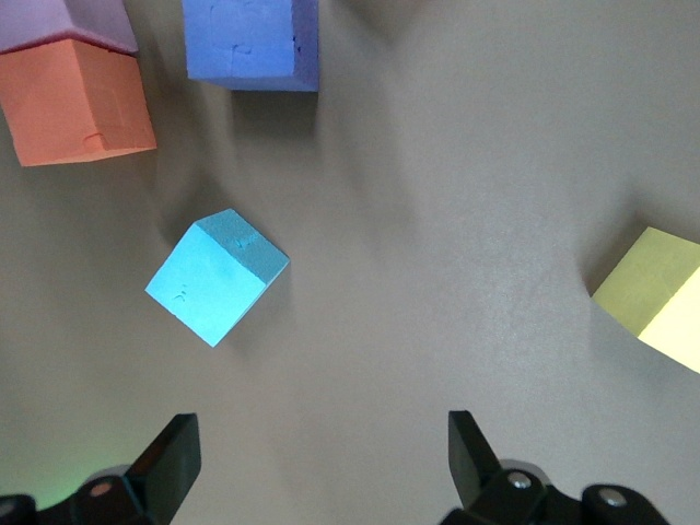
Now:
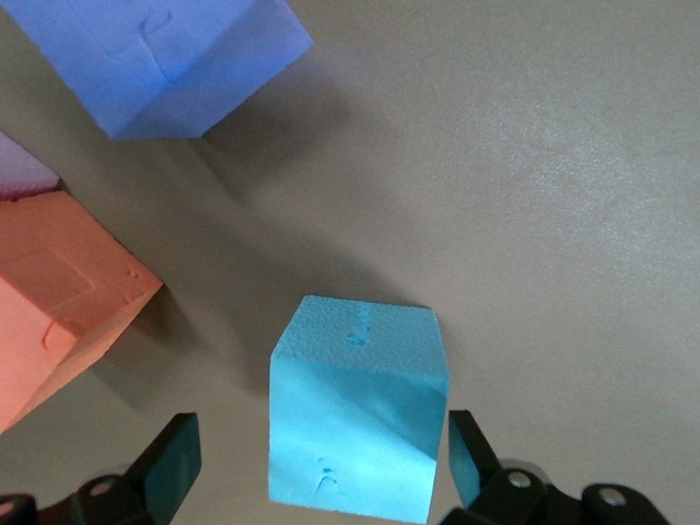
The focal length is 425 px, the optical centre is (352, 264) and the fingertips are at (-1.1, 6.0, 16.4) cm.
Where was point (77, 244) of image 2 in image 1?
[126, 96]
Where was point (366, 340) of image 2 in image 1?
[243, 247]
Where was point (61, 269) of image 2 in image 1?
[112, 105]
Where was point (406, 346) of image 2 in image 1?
[259, 262]
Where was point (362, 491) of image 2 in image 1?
[193, 313]
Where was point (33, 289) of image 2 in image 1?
[95, 105]
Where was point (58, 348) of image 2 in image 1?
[90, 148]
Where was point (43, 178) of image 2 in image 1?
[129, 46]
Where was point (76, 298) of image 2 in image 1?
[112, 127]
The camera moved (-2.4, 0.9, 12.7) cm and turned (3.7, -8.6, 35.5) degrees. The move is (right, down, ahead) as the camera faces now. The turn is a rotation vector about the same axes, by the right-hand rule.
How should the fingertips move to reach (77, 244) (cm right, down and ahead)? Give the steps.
In image 1: (126, 96)
Lens distortion: small
Corrected for the turn = (126, 96) rotated by (-3.7, 8.6, -35.5) degrees = (160, 266)
Shift in x = 160 - 77 = 83 px
Pixels from centre = 160 - 352 = -192 px
Depth = (focal length * move right - pixels from centre * move ahead) / shift = (425 * (-2.4) - (-192) * 12.7) / 83 = (-1020 - (-2438.4)) / 83 = 1418.4 / 83 = 17.1 cm
Right of the camera = (x - centre x) * depth / focal length = (77 - 352) * 17.1 / 425 = -11.1 cm
Down from the camera = (y - centre y) * depth / focal length = (244 - 264) * 17.1 / 425 = -0.8 cm
From the fingertips = (right, down, depth) - fingertips = (-11.1, -0.8, 17.1) - (-1.1, 6.0, 16.4) = (-10.0, -6.8, 0.7) cm
Between the fingers? no
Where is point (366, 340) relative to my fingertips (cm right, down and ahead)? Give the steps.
In image 1: (243, 247)
Lens distortion: small
Corrected for the turn = (243, 247) rotated by (-3.7, 8.6, -35.5) degrees = (323, 319)
Shift in x = 323 - 366 = -43 px
Pixels from centre = 323 - 352 = -29 px
Depth = (focal length * move right - pixels from centre * move ahead) / shift = (425 * (-2.4) - (-29) * 12.7) / (-43) = (-1020 - (-368.3)) / (-43) = -651.7 / (-43) = 15.2 cm
Right of the camera = (x - centre x) * depth / focal length = (366 - 352) * 15.2 / 425 = 0.5 cm
Down from the camera = (y - centre y) * depth / focal length = (340 - 264) * 15.2 / 425 = 2.7 cm
From the fingertips = (right, down, depth) - fingertips = (0.5, 2.7, 15.2) - (-1.1, 6.0, 16.4) = (1.6, -3.3, -1.2) cm
Between the fingers? no
